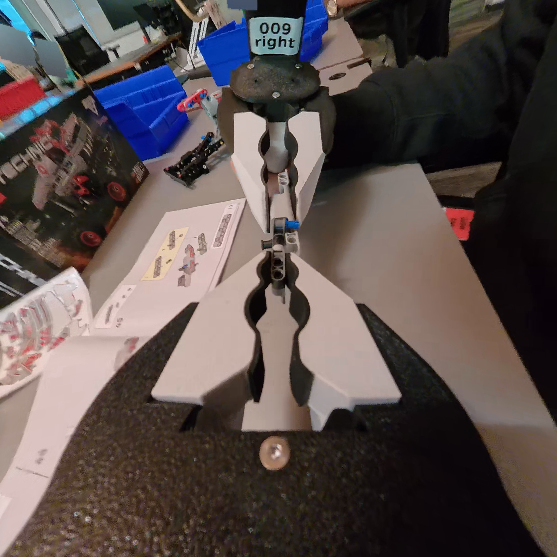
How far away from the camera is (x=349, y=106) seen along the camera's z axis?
25.6 centimetres

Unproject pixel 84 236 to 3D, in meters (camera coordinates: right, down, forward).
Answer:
(-0.261, -0.055, 0.333)

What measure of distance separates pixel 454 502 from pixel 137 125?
23.63 inches

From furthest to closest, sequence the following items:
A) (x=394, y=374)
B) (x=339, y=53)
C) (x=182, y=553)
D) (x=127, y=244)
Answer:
(x=339, y=53) > (x=127, y=244) > (x=394, y=374) > (x=182, y=553)

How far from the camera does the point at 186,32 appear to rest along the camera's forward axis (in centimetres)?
322.8

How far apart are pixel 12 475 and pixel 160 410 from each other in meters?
0.234

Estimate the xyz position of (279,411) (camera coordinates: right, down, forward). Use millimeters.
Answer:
(1, 87, 161)

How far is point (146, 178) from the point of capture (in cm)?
45.8

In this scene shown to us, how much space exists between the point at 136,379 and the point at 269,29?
25.1 centimetres

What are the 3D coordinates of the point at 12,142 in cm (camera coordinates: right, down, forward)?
(-28.8, -14.6, 27.0)

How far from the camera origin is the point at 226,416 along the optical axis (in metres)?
0.070

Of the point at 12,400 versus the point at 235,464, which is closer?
the point at 235,464

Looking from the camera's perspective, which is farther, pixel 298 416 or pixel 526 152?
pixel 526 152

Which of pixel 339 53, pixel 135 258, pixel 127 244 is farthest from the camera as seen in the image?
pixel 339 53

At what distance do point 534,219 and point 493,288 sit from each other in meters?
0.055

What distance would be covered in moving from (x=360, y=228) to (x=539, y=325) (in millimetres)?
142

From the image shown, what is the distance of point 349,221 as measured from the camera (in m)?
0.251

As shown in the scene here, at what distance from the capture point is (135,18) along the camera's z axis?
451.4 cm

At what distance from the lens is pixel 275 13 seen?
0.592 ft

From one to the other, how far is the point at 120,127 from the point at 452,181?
4.833 ft

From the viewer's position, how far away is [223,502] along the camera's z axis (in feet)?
0.141

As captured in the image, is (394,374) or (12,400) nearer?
(394,374)

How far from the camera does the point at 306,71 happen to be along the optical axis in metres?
0.209
